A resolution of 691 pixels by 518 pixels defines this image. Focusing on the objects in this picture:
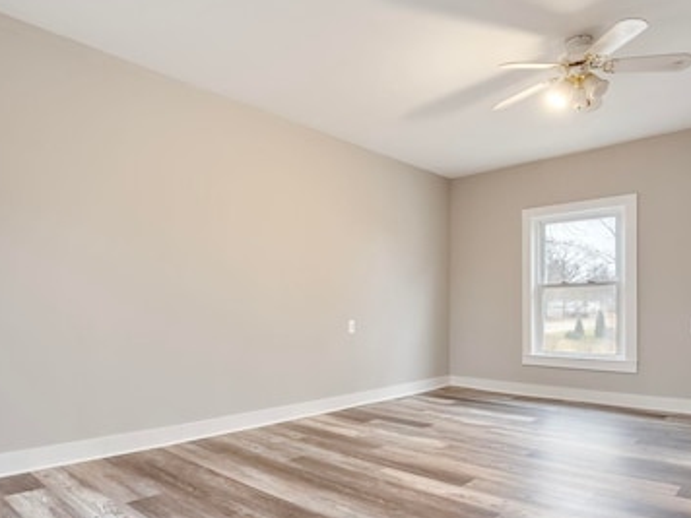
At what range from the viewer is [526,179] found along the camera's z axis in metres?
5.53

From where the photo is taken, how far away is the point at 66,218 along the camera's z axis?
2.87m

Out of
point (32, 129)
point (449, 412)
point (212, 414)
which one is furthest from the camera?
point (449, 412)

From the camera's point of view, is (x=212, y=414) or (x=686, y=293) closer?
(x=212, y=414)

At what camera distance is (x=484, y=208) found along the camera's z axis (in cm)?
583

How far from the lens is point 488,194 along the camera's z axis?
5814mm

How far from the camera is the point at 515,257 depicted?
5.51 meters

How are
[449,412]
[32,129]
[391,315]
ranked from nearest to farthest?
[32,129], [449,412], [391,315]

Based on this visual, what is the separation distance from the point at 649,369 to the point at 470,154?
2631mm

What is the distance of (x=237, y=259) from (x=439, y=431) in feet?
6.52

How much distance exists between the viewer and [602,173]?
16.6 feet

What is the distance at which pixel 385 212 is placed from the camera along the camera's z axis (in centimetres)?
518

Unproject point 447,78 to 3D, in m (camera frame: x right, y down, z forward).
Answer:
(0.68, -1.19, 3.55)

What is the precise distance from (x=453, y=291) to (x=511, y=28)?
3472 millimetres

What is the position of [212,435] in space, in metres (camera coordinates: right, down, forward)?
(-0.96, 1.27, 3.40)

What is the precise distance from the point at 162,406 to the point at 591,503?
8.38 ft

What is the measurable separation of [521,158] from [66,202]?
4.29 m

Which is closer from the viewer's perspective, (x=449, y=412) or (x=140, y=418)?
(x=140, y=418)

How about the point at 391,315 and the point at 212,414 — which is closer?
the point at 212,414

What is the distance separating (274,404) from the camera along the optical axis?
3904 mm

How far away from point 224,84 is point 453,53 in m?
1.55

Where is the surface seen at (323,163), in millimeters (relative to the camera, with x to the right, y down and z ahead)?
(-213, -825, 4556)

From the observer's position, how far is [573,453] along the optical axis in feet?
10.1
